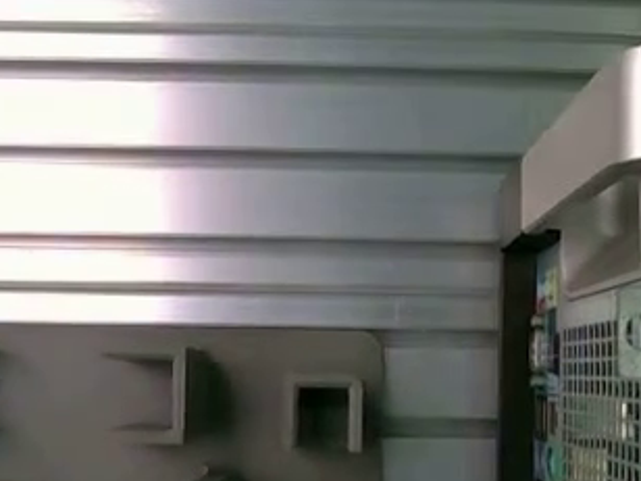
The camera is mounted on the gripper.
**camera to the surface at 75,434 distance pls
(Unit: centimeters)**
35.6 cm

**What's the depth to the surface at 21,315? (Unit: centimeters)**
37.2 cm

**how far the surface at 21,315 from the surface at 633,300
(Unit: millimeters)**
268 mm

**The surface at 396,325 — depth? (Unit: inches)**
14.5 in

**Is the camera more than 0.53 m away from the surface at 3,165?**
no

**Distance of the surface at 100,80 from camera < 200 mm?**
no

